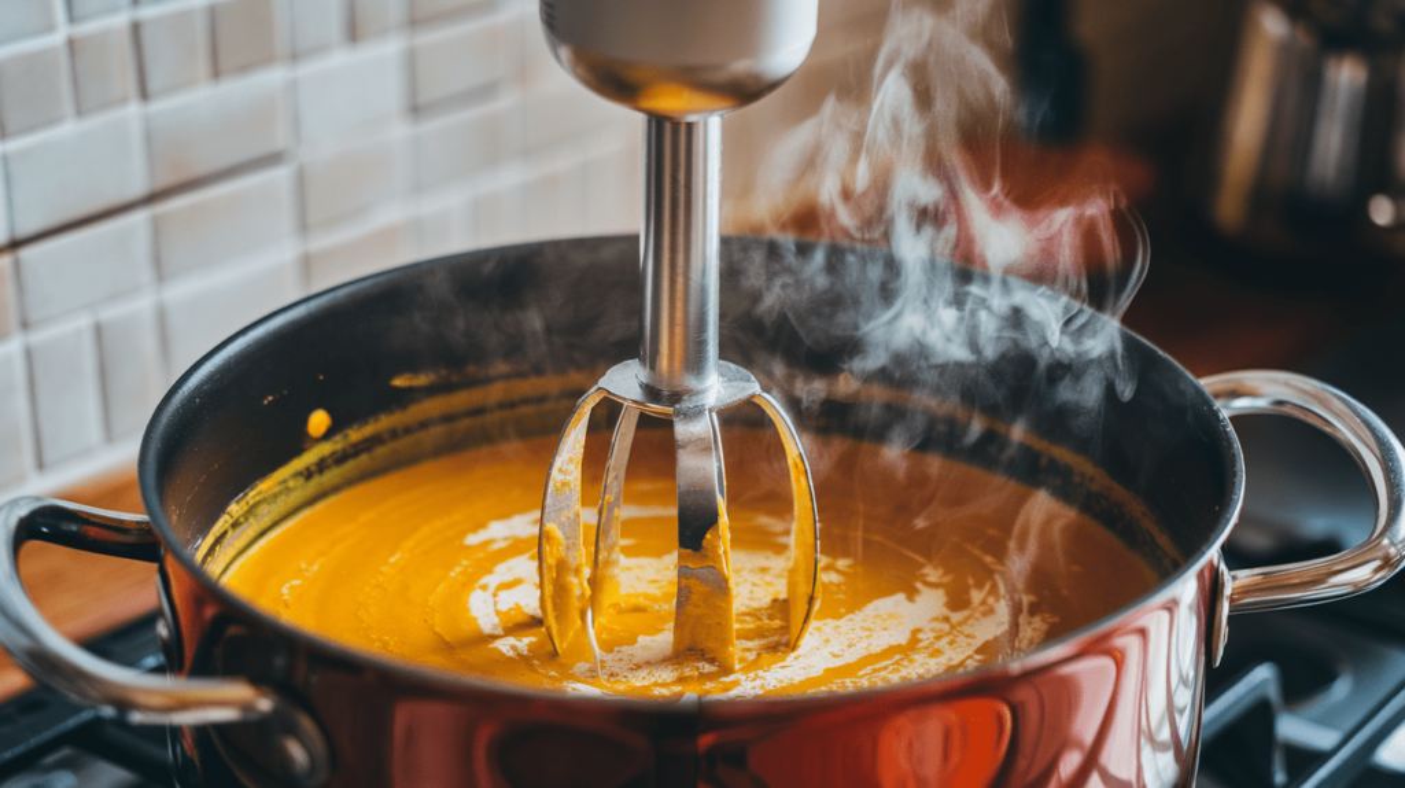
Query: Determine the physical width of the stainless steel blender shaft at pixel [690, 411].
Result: 6.0 centimetres
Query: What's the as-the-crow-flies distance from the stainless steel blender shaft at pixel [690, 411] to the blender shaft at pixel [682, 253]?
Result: 4.3 centimetres
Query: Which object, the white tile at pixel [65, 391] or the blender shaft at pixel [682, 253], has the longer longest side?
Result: the blender shaft
